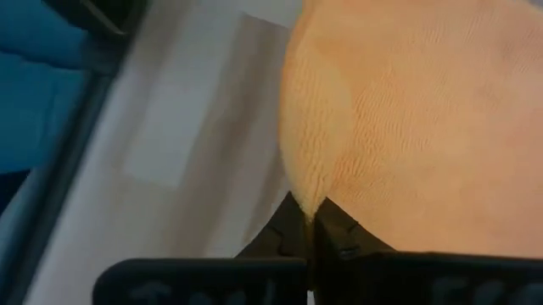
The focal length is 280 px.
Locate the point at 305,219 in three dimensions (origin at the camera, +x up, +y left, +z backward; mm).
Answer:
(-20, -10, -83)

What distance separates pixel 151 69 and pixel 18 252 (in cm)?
11.6

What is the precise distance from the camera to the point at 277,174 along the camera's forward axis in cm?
15.2

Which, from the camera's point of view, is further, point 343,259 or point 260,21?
point 260,21

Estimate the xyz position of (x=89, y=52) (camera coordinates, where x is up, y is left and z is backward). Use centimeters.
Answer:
(5.6, 10.1, -15.0)

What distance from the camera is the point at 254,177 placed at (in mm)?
151

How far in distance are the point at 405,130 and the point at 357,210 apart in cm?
5.0

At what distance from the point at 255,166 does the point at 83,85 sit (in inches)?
4.16

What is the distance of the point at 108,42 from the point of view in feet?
0.48

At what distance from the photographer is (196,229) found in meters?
0.15

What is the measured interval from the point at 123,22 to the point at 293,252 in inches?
5.74

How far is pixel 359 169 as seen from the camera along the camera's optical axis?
0.14 meters

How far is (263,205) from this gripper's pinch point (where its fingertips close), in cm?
4.4

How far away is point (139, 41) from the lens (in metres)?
0.16

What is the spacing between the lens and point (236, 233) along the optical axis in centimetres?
14.7

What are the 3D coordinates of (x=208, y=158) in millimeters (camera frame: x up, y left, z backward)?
(-3, 35, -151)

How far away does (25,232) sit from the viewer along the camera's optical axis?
140mm

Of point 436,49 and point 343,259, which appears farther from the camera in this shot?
point 436,49

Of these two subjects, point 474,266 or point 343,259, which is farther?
point 343,259

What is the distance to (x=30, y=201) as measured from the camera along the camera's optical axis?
0.14 m

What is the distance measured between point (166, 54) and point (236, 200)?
0.09m

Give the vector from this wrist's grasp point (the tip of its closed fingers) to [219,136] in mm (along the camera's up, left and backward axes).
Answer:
(28, 40, -44)

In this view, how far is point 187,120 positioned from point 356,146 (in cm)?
9.1

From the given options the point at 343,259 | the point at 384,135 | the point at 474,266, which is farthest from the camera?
the point at 384,135

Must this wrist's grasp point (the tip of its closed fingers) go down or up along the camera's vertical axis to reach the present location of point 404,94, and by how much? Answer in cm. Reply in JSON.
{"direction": "up", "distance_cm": 5.0}

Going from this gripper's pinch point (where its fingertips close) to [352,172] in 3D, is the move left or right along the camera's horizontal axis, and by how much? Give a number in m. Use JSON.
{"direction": "right", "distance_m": 0.028}

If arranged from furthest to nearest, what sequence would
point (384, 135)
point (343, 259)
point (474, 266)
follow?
point (384, 135) > point (343, 259) > point (474, 266)
